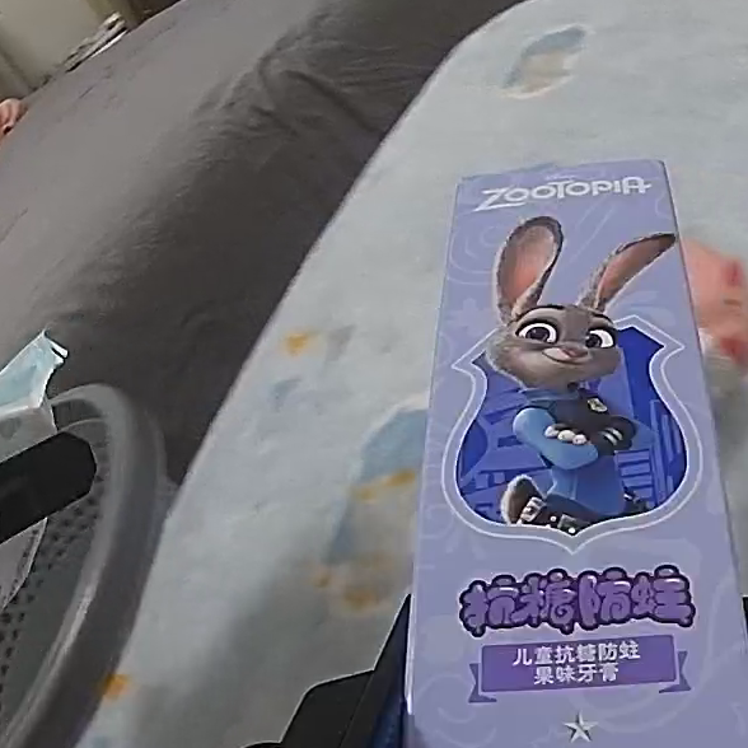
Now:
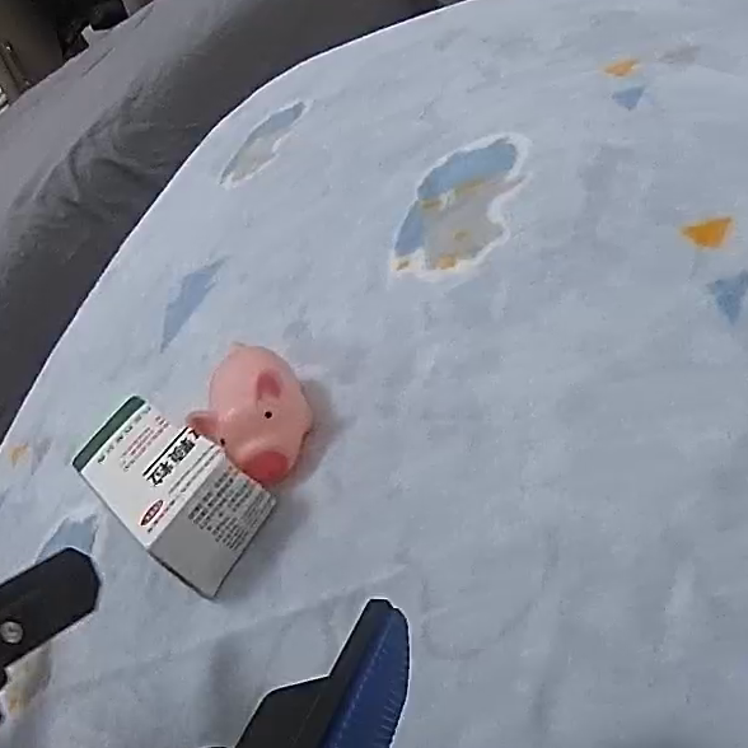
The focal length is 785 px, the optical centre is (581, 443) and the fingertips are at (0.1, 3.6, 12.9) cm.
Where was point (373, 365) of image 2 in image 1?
out of view
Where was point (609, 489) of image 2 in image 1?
out of view
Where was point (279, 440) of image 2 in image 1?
[740, 329]
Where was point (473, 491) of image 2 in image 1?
out of view
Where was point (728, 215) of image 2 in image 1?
out of view
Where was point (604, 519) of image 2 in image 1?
out of view
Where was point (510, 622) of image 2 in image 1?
out of view
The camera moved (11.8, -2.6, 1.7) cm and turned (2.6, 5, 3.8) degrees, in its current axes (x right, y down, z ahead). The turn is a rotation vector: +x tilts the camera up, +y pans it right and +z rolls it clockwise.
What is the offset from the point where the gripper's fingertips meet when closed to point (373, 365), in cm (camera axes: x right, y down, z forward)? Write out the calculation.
Match in image 1: out of view, so can't triangulate
Depth by eye ≈ 25.3 cm
Right of the camera ≈ -6.9 cm
Down from the camera ≈ -2.6 cm
From the fingertips = (right, down, depth) - fingertips = (-6.9, -2.6, 25.3) - (0.1, 3.6, 12.9) = (-7.0, -6.2, 12.4) cm
Between the fingers? no
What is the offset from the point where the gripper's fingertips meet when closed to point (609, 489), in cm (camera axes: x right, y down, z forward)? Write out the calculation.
Match in image 1: out of view, so can't triangulate
Depth by eye ≈ 19.2 cm
Right of the camera = (x - centre x) · depth / focal length = (609 - 581) · 19.2 / 785 = 0.7 cm
Down from the camera = (y - centre y) · depth / focal length = (489 - 443) · 19.2 / 785 = 1.1 cm
From the fingertips = (right, down, depth) - fingertips = (0.7, 1.1, 19.2) - (0.1, 3.6, 12.9) = (0.6, -2.5, 6.3) cm
Between the fingers? no
